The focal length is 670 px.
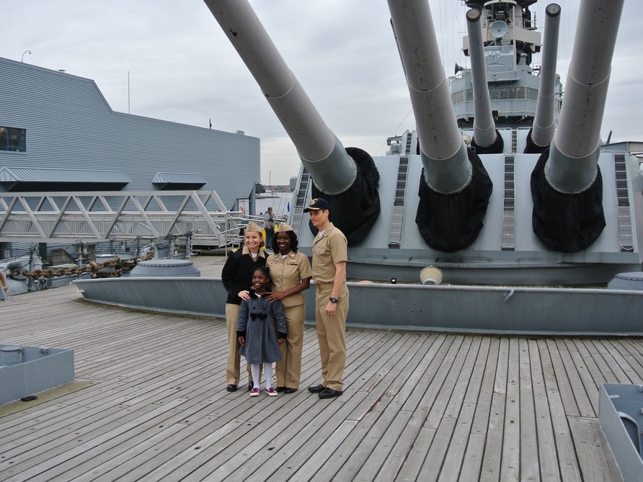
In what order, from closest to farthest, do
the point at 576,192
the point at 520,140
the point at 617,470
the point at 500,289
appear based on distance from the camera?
the point at 617,470, the point at 500,289, the point at 576,192, the point at 520,140

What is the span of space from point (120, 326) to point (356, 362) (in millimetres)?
2680

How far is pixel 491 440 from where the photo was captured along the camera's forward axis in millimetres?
3267

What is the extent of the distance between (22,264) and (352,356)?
21.3ft

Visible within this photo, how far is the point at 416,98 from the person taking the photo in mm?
5485

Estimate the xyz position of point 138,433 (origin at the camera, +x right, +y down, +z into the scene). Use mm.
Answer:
(-941, 987, 3429)

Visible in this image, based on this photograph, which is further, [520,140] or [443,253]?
[520,140]

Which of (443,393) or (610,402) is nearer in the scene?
(610,402)

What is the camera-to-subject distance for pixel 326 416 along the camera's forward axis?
12.1 ft

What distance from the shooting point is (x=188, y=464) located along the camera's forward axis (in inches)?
119

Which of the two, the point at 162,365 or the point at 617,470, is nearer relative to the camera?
the point at 617,470

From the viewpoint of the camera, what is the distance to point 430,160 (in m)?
6.35

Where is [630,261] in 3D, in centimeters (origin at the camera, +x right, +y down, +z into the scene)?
(308, 20, 671)

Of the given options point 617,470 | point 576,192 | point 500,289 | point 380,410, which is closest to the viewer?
point 617,470

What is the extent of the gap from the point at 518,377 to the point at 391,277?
304 cm

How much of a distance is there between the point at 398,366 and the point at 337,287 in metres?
1.21

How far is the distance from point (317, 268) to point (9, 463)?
75.1 inches

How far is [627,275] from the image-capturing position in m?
5.98

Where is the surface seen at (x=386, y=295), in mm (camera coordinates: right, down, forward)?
(576, 478, 5932)

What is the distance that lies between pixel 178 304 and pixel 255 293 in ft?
10.3

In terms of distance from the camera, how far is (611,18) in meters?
4.49

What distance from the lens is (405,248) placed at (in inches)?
286

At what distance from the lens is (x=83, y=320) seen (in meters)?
6.74
